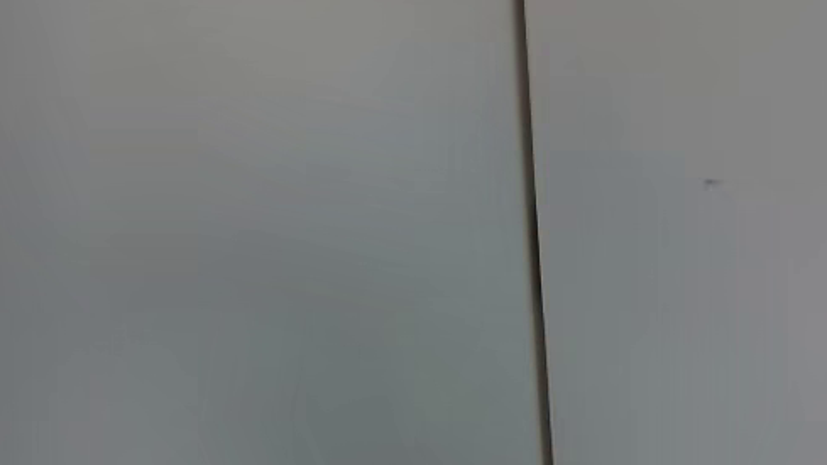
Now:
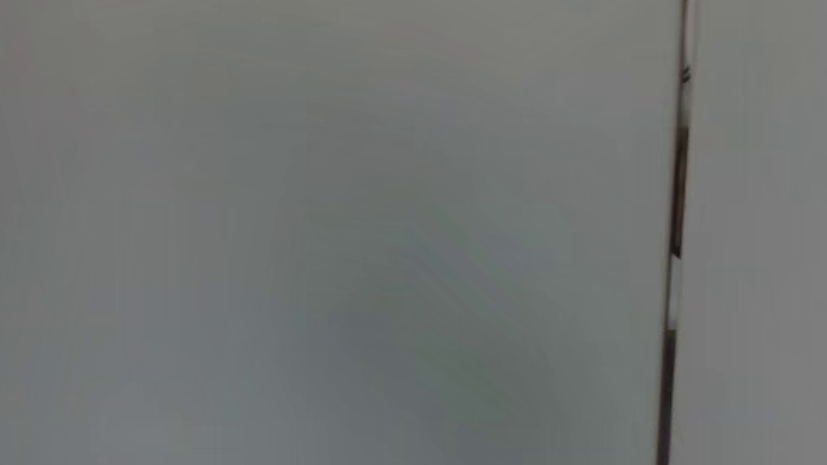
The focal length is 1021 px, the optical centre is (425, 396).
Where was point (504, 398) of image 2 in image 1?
[418, 435]
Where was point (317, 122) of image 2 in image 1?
[247, 224]
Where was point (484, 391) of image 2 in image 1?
[401, 431]
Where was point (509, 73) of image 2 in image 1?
[393, 172]
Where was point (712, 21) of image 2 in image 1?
[543, 119]
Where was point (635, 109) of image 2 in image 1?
[492, 192]
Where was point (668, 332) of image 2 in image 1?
[541, 369]
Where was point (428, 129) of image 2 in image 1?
[335, 222]
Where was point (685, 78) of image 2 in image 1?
[529, 165]
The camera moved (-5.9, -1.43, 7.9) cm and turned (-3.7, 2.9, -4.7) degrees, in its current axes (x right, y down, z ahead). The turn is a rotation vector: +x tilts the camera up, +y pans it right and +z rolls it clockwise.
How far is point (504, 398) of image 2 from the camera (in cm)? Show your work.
Same point in image 1: (418, 435)
Lens distortion: small
Corrected for the turn = (418, 435) rotated by (3.7, -2.9, 4.7) degrees = (366, 366)
Parallax in x = 366 - 504 = -138 px
Pixels from centre = 366 - 425 = -59 px
Depth = (focal length × move right - pixels from centre × move ahead) / parallax = (1021 × (-5.9) - (-59) × 7.9) / (-138) = (-6023.9 - (-466.1)) / (-138) = -5557.8 / (-138) = 40.3 cm
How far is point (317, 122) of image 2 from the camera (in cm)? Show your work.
Same point in image 1: (247, 224)
Lens distortion: small
Corrected for the turn = (247, 224) rotated by (3.7, -2.9, 4.7) degrees = (208, 137)
Parallax in x = 208 - 317 = -109 px
Pixels from centre = 208 - 425 = -217 px
Depth = (focal length × move right - pixels from centre × move ahead) / parallax = (1021 × (-5.9) - (-217) × 7.9) / (-109) = (-6023.9 - (-1714.3)) / (-109) = -4309.6 / (-109) = 39.5 cm
